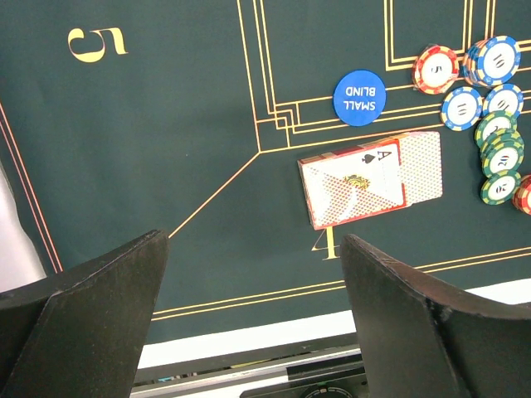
### Would the red-edged chip at column 436, row 70 get closer to the centre if the camera's view shifted left?
no

### Would the red-edged chip at column 436, row 70 survive a crop that discards the right half of the image?
no

